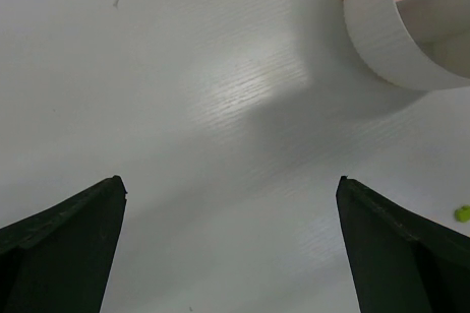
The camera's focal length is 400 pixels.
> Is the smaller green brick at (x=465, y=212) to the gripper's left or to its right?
right
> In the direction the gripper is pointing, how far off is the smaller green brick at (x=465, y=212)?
4.2 inches
